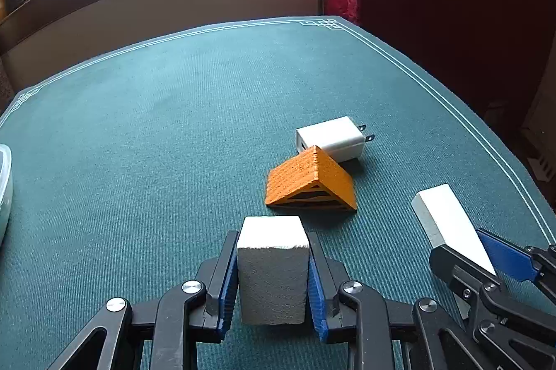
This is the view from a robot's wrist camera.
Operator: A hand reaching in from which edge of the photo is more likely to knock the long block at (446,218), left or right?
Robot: right
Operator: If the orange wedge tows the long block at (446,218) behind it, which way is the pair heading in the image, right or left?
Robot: left
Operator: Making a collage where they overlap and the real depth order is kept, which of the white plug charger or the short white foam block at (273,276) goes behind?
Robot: the white plug charger
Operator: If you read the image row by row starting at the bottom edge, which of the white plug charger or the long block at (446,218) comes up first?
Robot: the long block
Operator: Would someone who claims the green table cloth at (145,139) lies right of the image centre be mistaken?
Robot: yes
